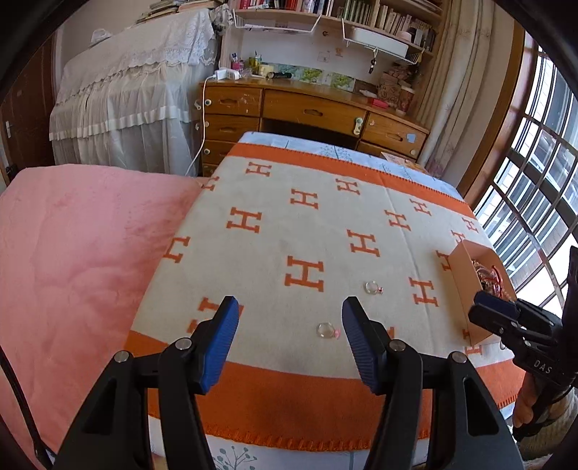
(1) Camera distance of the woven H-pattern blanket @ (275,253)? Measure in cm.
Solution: 27.6 cm.
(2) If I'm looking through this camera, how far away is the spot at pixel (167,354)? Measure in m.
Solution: 0.067 m.
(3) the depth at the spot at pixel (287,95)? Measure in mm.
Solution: 863 mm.
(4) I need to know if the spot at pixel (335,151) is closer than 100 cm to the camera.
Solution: Yes.
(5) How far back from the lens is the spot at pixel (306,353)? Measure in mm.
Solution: 199 mm.
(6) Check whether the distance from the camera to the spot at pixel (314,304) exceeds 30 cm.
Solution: No.
